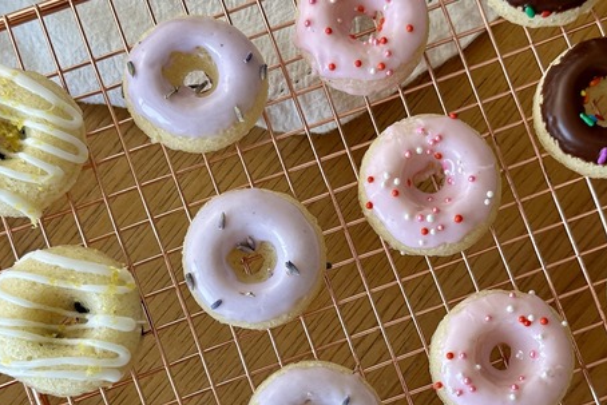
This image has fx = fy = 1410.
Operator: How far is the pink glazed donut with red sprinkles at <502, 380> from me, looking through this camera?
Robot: approx. 0.495 m
